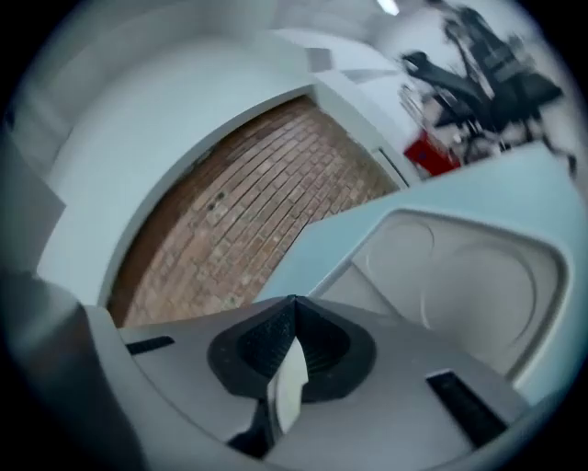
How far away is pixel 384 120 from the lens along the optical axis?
0.923m

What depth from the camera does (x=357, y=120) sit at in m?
0.886

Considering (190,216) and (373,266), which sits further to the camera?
(190,216)

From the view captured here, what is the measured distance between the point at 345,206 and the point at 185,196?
968 mm

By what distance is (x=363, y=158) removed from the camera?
1.029 m

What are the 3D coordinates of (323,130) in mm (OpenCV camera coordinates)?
(217, -798, 933)

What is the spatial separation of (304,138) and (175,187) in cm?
87.0

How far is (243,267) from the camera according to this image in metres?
0.667

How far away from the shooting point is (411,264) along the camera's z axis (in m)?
0.126

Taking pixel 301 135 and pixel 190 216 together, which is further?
pixel 301 135

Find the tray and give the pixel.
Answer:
[478,277]

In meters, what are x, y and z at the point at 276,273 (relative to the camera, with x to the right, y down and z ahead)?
(-0.093, 0.193, 0.630)

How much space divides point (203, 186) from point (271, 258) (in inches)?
21.09

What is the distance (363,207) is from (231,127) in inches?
31.52

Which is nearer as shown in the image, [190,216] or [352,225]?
[352,225]

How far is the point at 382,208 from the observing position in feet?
0.926

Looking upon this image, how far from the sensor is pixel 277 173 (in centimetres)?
77.8

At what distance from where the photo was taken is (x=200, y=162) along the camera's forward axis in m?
0.644
